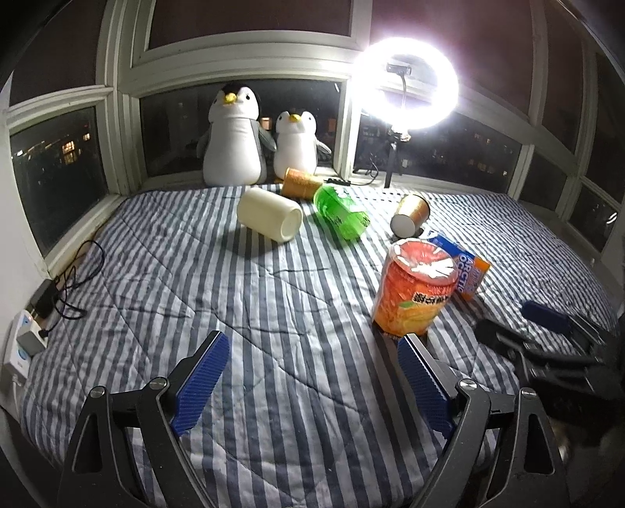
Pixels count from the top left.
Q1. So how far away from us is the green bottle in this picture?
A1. 417 millimetres

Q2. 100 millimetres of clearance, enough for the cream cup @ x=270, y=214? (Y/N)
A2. Y

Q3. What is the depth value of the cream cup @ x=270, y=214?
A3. 381 millimetres

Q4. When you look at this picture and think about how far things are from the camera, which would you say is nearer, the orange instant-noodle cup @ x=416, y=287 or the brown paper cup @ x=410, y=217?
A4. the orange instant-noodle cup

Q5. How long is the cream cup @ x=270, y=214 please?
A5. 118 millimetres

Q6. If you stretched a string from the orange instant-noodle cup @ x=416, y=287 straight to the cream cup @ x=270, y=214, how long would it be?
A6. 258 millimetres

